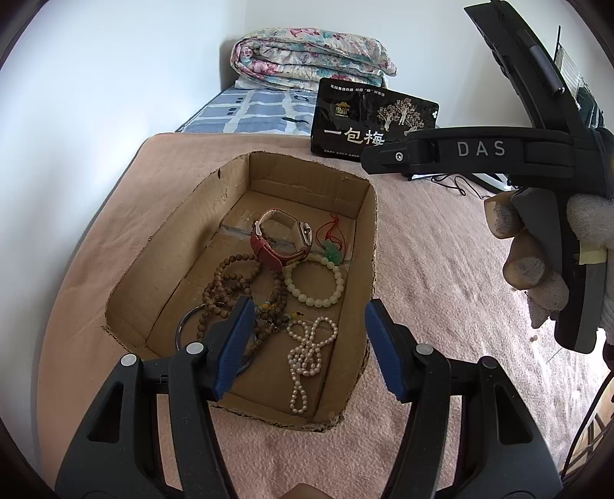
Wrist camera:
**Now determine: the cardboard box at (210, 227) or the floral quilt, which is farther from the camera?**
The floral quilt

**Give me the width of the red-strapped watch, please. (in cm)**
About 5.7 cm

**How far from the camera would you say the red-strapped watch is (cm)?**
About 20.9 cm

